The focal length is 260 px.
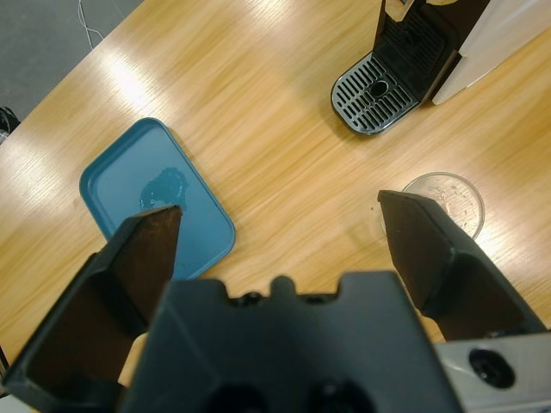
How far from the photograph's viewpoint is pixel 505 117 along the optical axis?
289 millimetres

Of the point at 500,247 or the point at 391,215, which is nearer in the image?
the point at 391,215

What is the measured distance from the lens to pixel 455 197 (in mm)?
228

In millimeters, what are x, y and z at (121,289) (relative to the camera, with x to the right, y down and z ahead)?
(-48, 20, 76)

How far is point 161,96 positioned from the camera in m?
0.379

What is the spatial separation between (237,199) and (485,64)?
315mm

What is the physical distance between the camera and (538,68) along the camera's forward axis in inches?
11.13

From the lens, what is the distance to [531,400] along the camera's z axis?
0.135 ft

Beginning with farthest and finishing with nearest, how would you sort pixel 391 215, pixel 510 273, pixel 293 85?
1. pixel 293 85
2. pixel 510 273
3. pixel 391 215

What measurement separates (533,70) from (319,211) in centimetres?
29.7

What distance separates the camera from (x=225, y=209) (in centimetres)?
35.3

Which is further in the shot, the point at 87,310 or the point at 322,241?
the point at 322,241

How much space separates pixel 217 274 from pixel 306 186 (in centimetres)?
17.2

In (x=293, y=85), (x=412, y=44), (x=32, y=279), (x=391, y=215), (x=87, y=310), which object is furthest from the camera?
(x=32, y=279)

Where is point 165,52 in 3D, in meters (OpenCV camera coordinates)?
(-0.173, -0.255, 0.380)

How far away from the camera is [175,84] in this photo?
37.6cm

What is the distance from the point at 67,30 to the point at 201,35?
1.699 meters

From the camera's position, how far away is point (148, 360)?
0.142 feet

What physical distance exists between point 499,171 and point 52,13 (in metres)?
2.294

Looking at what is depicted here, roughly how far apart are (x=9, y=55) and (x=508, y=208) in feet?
8.225

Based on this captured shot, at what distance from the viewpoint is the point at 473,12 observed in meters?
0.167

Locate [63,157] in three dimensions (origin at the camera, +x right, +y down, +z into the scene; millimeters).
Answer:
(-354, -107, 410)

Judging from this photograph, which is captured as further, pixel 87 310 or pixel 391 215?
pixel 391 215
